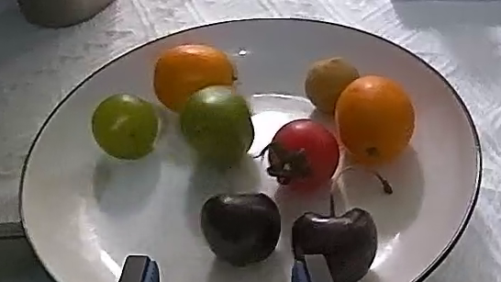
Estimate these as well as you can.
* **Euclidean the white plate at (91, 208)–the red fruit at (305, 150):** 9 centimeters.
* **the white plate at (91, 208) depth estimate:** 23 centimeters.
